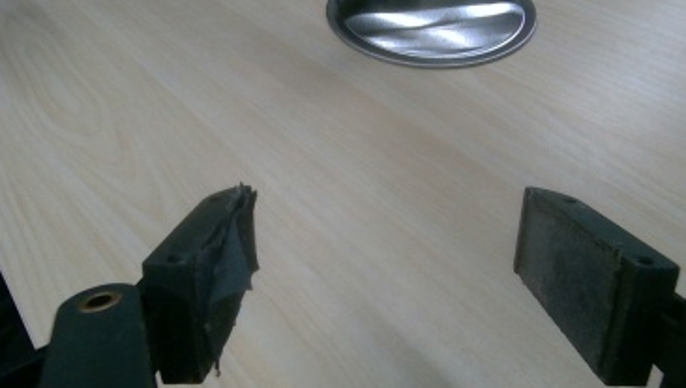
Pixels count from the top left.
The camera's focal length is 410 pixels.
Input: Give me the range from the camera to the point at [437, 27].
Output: 263 mm.
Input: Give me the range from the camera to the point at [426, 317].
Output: 156 mm.
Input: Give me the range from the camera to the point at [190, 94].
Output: 242 mm.
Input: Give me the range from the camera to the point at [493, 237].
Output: 176 mm.
